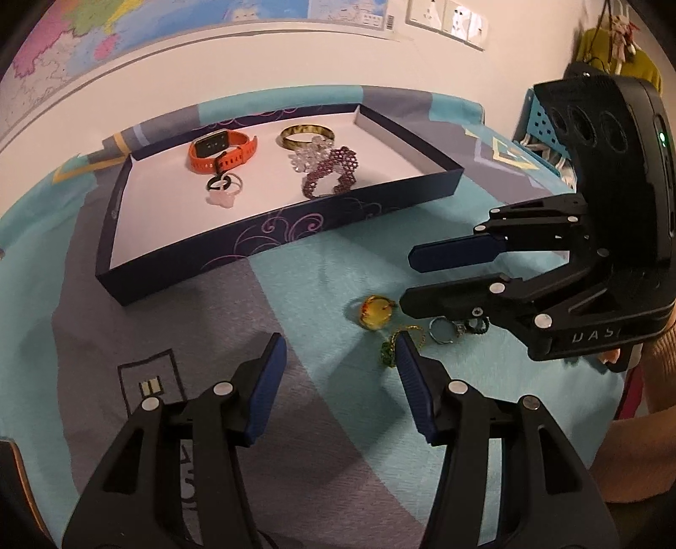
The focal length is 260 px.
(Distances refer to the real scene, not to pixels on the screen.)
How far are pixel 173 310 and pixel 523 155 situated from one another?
1.844ft

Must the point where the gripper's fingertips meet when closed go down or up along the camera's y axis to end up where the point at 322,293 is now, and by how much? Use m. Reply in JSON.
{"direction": "up", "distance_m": 0.023}

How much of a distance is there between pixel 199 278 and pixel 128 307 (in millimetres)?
55

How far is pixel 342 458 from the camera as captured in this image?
0.094 metres

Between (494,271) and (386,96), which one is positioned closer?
(494,271)

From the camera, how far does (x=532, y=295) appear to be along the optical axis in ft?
0.269

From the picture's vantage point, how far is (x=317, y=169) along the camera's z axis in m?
0.215

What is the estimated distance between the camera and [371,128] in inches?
11.63

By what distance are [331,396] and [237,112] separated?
0.346 meters

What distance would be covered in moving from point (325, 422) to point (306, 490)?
1.38 inches

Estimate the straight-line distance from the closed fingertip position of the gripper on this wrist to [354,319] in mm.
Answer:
15

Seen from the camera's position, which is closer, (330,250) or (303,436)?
(303,436)

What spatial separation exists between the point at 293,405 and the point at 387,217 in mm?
149

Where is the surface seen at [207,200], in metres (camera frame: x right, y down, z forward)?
(-0.109, -0.059, 0.188)

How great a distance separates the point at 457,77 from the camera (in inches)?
16.03

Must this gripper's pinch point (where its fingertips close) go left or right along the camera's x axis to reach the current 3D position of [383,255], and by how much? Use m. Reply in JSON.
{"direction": "right", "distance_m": 0.029}

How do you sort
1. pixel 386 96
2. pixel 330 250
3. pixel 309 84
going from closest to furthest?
1. pixel 330 250
2. pixel 309 84
3. pixel 386 96

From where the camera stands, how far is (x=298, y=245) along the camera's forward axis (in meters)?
0.170

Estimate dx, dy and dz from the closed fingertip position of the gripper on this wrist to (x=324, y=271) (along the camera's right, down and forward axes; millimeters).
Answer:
(-9, -35, 28)

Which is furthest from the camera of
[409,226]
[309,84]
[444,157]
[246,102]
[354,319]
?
[309,84]

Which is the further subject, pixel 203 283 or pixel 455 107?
pixel 455 107

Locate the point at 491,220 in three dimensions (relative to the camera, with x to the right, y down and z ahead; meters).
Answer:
(0.097, -0.033, 0.143)

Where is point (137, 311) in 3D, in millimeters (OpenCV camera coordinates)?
(-126, 24, 124)

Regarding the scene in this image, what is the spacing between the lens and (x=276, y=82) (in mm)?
289

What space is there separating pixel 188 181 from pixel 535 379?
32.0cm

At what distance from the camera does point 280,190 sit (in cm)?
20.3

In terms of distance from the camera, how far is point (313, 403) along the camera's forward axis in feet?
0.361
